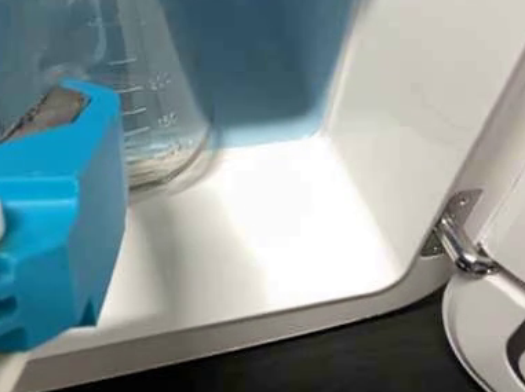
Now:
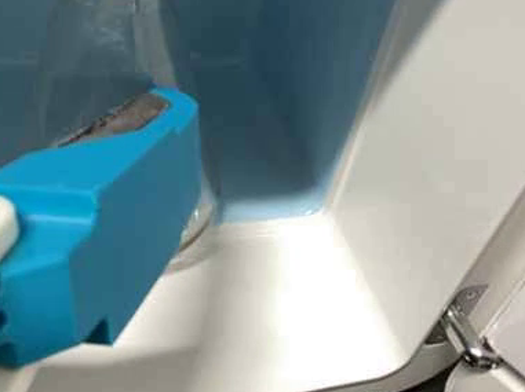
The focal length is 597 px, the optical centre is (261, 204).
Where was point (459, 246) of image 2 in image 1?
[450, 149]
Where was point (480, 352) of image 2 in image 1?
[474, 258]
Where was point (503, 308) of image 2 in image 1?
[497, 211]
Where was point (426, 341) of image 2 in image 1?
[422, 253]
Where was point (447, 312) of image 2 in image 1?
[440, 221]
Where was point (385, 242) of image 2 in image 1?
[380, 156]
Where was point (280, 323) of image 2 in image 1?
[277, 242]
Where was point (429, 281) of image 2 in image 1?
[422, 189]
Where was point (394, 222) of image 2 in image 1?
[388, 134]
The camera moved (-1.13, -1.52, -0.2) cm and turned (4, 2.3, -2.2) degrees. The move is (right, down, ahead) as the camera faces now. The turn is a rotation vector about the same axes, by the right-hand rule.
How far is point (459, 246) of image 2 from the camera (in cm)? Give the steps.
Same point in image 1: (450, 149)
Lens distortion: small
Without the rotation = (450, 149) rotated by (-4, -2.3, 2.2) degrees = (424, 198)
Parallax in y = 198 - 246 = -48 px
Pixels from centre = 198 - 204 = -6 px
Depth = (focal length * move down - pixels from centre * move ahead) / parallax = (597 * (-1.52) - (-6) * (-0.2)) / (-48) = (-907.44 - 1.2) / (-48) = -908.64 / (-48) = 18.9 cm
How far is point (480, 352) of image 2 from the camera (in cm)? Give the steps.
Same point in image 1: (474, 258)
Lens distortion: small
Without the rotation = (474, 258) rotated by (-4, -2.3, 2.2) degrees = (446, 307)
Parallax in y = 307 - 352 = -45 px
Pixels from centre = 307 - 204 = 103 px
Depth = (focal length * move down - pixels from centre * move ahead) / parallax = (597 * (-1.52) - 103 * (-0.2)) / (-45) = (-907.44 - (-20.6)) / (-45) = -886.84 / (-45) = 19.7 cm
